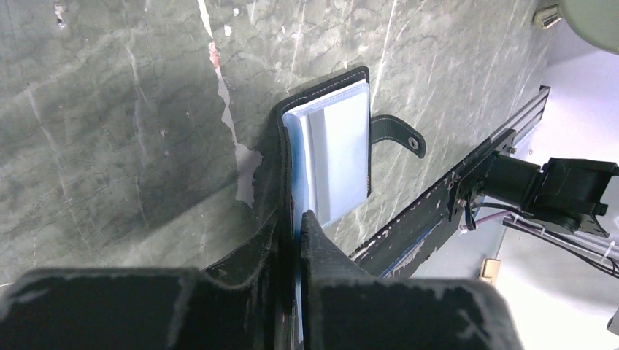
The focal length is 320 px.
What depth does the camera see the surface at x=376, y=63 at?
21.4 centimetres

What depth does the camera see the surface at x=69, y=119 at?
10.9 centimetres

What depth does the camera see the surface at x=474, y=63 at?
32.5 centimetres

